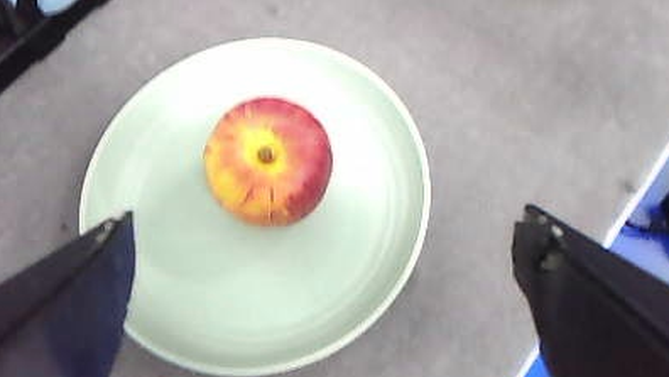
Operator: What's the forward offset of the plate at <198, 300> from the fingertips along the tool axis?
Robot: 0.247 m
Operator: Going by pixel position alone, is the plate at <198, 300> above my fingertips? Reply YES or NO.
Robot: NO
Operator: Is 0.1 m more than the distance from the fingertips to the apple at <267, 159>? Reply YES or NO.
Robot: NO
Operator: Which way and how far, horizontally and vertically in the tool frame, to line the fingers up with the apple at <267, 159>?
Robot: left 0.031 m, then down 0.111 m
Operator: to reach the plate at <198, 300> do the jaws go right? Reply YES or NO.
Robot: NO
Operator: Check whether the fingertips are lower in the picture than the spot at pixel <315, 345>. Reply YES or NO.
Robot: NO
